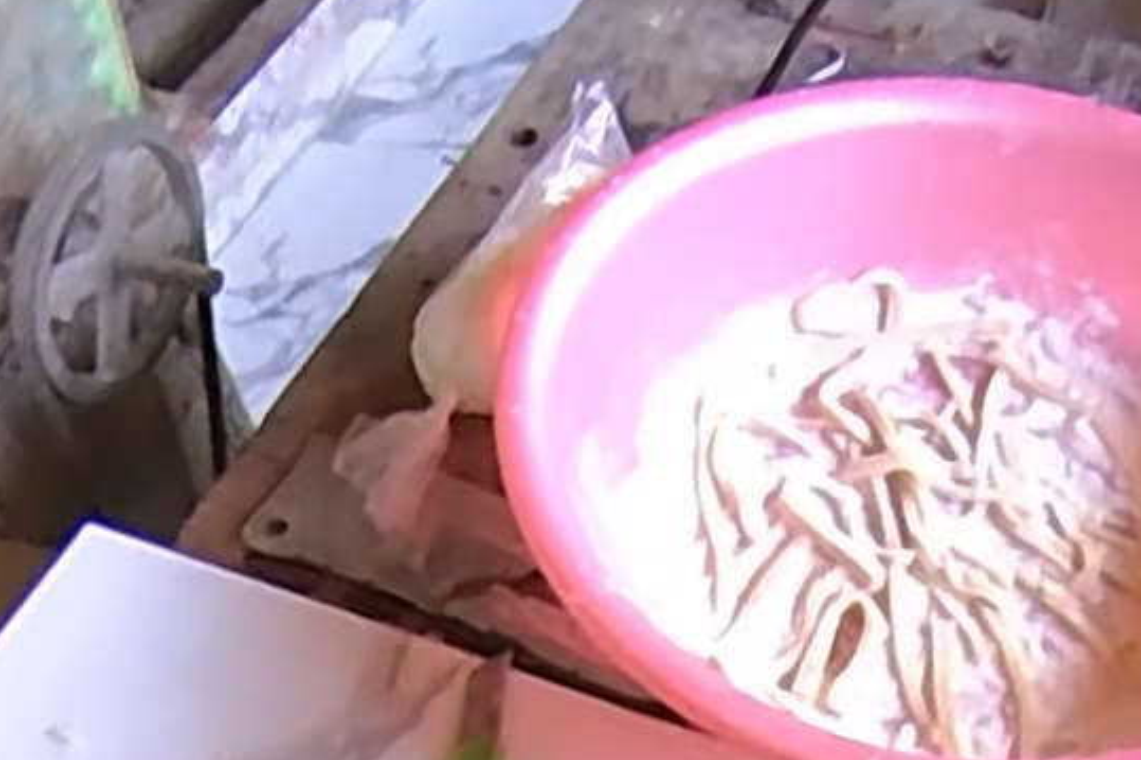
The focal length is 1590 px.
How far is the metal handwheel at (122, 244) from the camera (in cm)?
113.2
